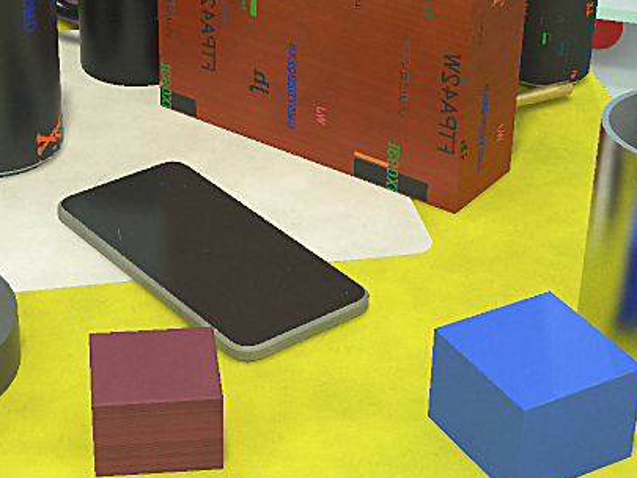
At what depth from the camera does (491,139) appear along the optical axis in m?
0.84

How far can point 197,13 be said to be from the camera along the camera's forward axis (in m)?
0.88

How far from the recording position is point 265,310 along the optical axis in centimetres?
74.4

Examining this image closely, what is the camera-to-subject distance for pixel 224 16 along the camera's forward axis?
0.87 metres

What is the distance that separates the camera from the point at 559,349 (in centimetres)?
66.3

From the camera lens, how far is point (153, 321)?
2.459 feet

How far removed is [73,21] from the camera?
100.0cm

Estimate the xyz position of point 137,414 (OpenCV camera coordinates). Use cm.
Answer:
(-6.9, 6.7, 64.4)

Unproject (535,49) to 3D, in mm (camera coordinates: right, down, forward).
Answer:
(121, -106, 937)

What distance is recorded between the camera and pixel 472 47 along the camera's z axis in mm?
788

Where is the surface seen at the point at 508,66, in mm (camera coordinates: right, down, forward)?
(94, -85, 828)

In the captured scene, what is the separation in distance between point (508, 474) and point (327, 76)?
0.872 feet

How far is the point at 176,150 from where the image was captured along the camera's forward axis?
882mm
